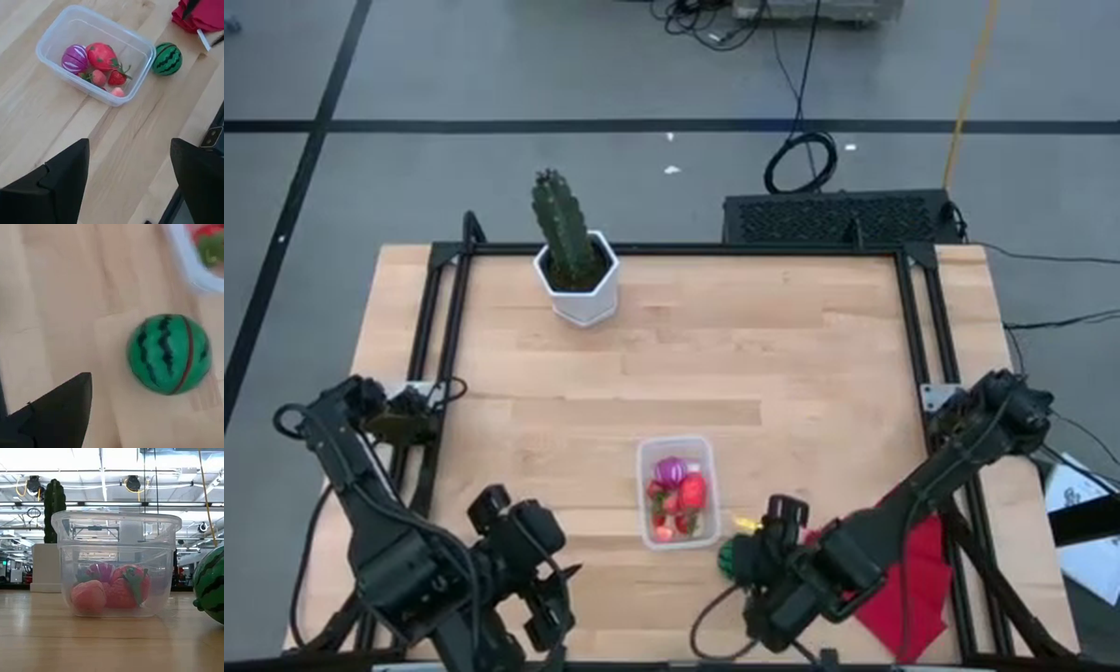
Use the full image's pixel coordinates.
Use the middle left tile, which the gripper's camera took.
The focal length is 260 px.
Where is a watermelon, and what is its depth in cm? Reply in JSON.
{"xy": [169, 353], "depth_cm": 16.8}
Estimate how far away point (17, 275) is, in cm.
23.3
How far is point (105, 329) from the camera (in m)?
0.23
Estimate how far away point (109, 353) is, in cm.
22.8
